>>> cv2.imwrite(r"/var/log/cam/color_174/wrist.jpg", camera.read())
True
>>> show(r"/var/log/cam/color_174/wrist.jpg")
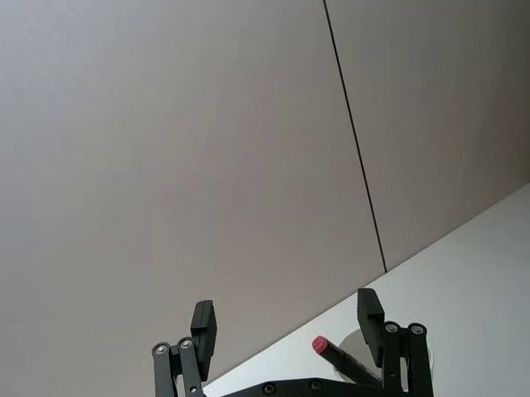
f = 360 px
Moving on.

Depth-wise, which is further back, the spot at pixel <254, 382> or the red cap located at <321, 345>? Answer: the spot at pixel <254, 382>
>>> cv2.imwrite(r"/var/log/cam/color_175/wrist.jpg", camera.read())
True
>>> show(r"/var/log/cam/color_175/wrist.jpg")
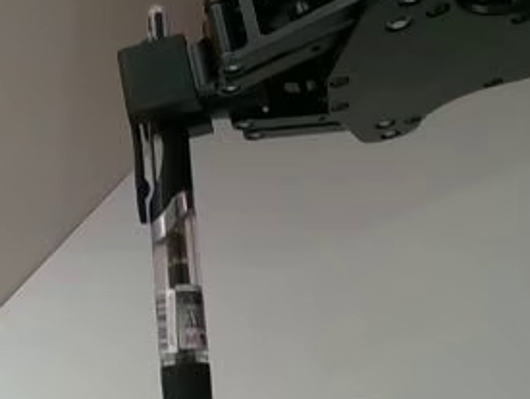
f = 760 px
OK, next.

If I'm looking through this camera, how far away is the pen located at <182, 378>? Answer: about 17.5cm
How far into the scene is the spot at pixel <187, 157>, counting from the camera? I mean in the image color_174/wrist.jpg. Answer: about 44.1cm
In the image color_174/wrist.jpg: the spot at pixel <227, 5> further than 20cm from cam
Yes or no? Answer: yes
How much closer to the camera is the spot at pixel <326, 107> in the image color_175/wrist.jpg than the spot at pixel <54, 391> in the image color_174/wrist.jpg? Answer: 20.3cm
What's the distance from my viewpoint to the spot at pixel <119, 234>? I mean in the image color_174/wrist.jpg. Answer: about 42.0cm
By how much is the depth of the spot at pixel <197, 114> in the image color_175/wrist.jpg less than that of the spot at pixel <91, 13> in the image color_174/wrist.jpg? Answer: 17.8cm
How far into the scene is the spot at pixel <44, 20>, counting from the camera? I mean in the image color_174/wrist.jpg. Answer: about 35.4cm
